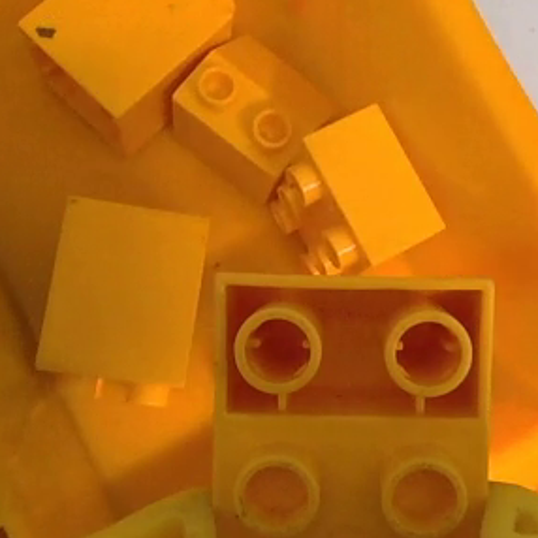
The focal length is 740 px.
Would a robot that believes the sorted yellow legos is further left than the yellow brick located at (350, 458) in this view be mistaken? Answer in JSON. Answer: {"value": "no"}
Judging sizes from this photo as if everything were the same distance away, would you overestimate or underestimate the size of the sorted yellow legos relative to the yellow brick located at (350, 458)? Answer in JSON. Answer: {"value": "underestimate"}
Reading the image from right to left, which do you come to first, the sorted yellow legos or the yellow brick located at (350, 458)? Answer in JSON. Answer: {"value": "the yellow brick"}
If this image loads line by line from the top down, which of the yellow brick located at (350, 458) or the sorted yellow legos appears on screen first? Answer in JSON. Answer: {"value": "the sorted yellow legos"}
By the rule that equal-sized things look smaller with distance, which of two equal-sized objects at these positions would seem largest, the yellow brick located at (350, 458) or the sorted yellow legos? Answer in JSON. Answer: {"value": "the yellow brick"}
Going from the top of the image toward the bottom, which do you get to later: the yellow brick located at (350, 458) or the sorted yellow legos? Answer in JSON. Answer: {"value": "the yellow brick"}
